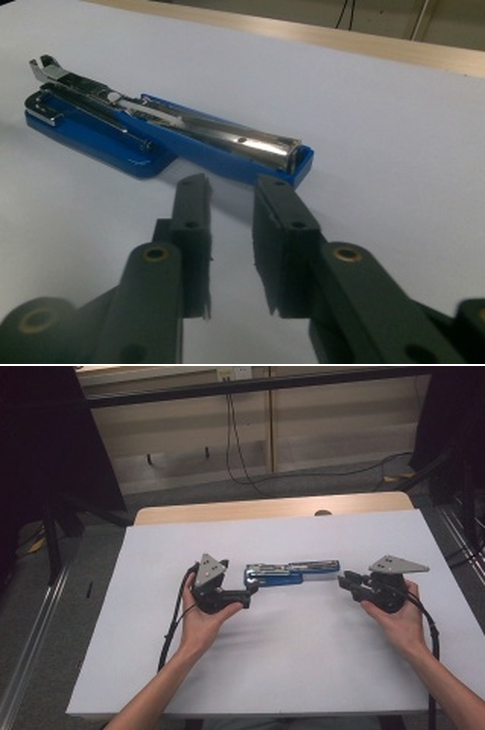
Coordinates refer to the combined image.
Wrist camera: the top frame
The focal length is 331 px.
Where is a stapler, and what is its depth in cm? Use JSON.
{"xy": [170, 140], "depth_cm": 17.8}
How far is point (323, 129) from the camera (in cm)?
21.6
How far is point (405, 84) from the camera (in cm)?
24.6
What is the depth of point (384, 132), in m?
0.21
